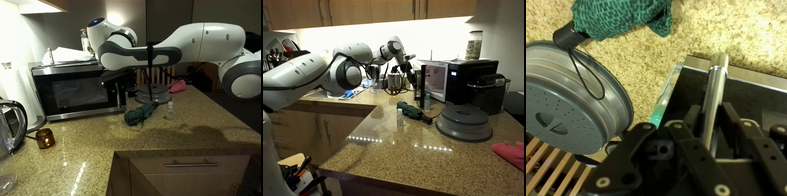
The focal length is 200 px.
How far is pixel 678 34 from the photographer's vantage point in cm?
27.9

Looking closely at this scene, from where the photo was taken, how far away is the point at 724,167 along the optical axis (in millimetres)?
90

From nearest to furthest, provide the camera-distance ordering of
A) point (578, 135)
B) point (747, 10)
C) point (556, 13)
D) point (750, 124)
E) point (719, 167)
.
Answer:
1. point (719, 167)
2. point (750, 124)
3. point (747, 10)
4. point (556, 13)
5. point (578, 135)

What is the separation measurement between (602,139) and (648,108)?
0.348 feet

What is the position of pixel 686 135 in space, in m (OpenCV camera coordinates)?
(0.017, 0.021, 0.112)

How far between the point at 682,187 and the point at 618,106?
324mm

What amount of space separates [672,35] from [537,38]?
254 mm

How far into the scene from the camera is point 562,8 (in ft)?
1.037

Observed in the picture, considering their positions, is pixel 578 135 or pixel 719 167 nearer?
pixel 719 167

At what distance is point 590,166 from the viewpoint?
106.1cm

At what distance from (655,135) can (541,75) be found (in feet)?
0.972

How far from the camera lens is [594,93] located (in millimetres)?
358

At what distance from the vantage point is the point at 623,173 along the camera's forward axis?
8.8 cm

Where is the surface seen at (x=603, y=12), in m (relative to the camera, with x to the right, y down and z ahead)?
(-0.058, -0.094, 0.227)

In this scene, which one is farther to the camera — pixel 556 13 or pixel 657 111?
pixel 556 13

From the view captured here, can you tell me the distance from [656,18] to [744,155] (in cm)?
20.1

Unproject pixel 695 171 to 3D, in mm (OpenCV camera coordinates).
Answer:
(16, 30, 80)

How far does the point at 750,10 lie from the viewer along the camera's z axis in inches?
8.96

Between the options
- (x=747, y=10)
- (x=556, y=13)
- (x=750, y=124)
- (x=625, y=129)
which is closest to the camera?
(x=750, y=124)

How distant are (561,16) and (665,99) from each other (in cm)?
21.6

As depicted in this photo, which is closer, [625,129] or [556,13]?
[556,13]

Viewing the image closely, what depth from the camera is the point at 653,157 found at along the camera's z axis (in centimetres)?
10.7

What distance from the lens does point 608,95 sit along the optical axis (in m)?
0.374
